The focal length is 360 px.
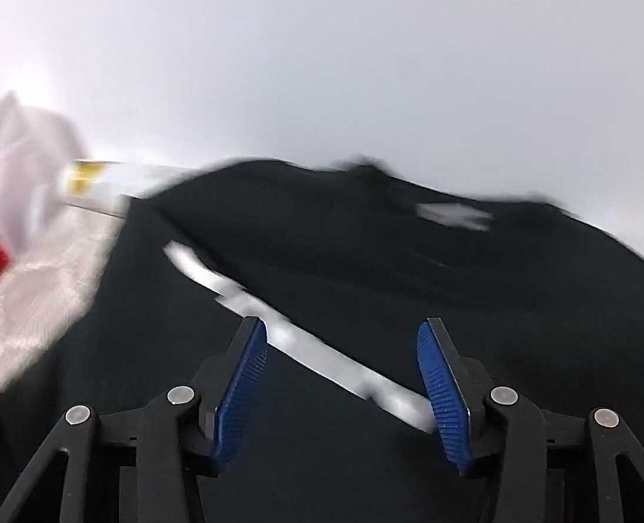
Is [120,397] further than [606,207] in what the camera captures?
No

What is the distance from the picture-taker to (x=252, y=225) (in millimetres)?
286

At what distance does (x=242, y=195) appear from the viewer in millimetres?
301

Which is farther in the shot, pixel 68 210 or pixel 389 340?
pixel 68 210

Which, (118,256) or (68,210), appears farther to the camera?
(68,210)

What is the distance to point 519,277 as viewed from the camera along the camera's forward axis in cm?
24.2

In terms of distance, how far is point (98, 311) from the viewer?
0.22 m

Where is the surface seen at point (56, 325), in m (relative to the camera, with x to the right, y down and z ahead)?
(-0.216, 0.057, 0.235)

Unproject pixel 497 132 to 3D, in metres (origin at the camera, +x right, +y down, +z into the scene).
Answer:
(0.141, -0.102, 0.254)

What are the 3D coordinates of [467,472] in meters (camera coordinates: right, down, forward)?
(0.032, 0.049, 0.067)

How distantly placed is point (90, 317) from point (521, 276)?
31.3cm

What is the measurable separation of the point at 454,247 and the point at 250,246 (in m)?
0.16

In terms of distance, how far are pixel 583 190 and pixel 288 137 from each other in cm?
27.3

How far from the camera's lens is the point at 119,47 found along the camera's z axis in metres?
0.29

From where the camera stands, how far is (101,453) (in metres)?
0.06

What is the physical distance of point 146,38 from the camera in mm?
278

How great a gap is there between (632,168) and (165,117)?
1.518ft

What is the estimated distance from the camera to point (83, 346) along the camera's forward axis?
203 mm

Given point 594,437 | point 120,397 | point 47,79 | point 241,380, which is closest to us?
point 594,437

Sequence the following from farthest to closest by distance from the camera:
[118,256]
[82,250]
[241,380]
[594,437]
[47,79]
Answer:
[47,79] > [82,250] > [118,256] > [241,380] > [594,437]

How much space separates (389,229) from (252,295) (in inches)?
4.46

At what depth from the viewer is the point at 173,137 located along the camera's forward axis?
352 millimetres

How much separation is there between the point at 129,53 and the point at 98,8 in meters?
0.07
